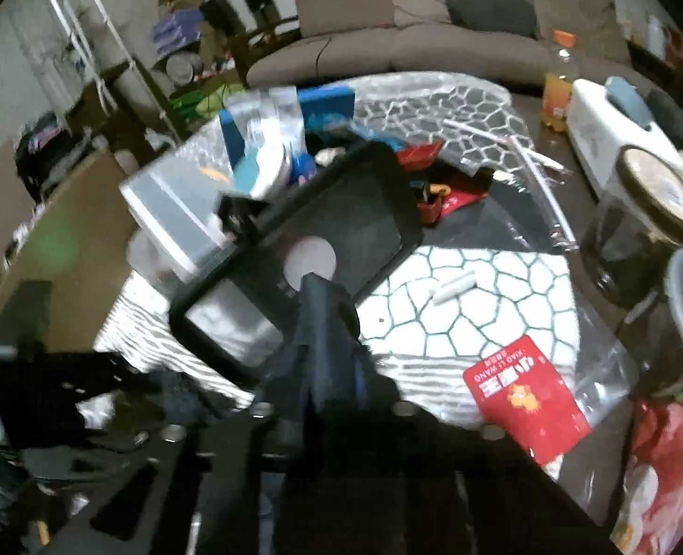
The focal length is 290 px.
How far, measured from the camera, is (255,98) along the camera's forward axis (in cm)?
22.8

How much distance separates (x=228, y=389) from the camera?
0.199 metres

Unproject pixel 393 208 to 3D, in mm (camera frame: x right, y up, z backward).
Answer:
(38, 50, -203)

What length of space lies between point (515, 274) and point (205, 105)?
1.576 meters

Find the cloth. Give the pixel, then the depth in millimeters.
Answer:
[495,297], 192 millimeters

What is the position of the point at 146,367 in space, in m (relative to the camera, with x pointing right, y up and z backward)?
(-0.191, -0.089, -0.227)

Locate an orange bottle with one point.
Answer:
[558,99]

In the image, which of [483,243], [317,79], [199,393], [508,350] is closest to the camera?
[508,350]

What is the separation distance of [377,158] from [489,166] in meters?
0.170

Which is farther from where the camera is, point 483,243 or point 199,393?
point 483,243

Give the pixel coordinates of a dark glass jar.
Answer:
(635, 225)

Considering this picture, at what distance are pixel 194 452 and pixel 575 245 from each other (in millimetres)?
288

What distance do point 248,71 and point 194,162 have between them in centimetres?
86.1

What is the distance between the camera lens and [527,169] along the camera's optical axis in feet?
0.814

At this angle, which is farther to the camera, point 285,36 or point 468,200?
point 285,36

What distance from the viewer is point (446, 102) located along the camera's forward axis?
36.2 cm

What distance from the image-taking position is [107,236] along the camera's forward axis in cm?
27.3

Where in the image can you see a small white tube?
(454, 292)

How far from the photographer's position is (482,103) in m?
0.329

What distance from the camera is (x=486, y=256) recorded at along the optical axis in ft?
0.693

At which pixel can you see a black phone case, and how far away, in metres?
[295,262], 0.180 metres

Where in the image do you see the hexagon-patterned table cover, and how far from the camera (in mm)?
(472, 271), 204 mm

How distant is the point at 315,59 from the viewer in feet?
2.756
